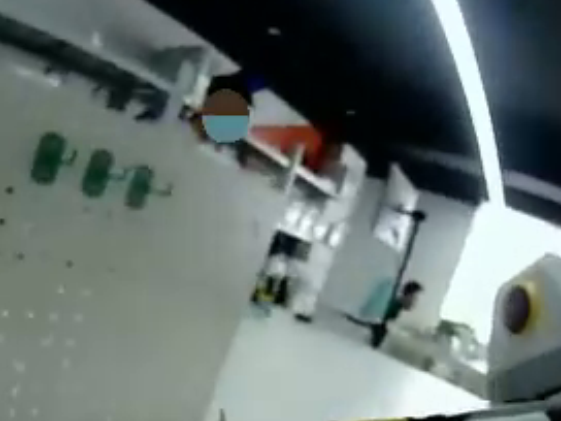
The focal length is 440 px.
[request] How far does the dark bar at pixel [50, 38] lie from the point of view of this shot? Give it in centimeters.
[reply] about 211.5 centimeters
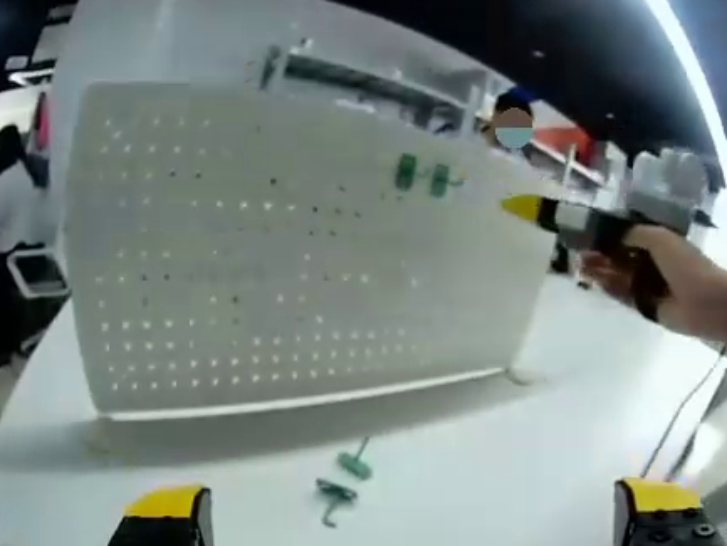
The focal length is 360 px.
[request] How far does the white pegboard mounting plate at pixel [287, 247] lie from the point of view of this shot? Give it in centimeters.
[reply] about 38.2 centimeters
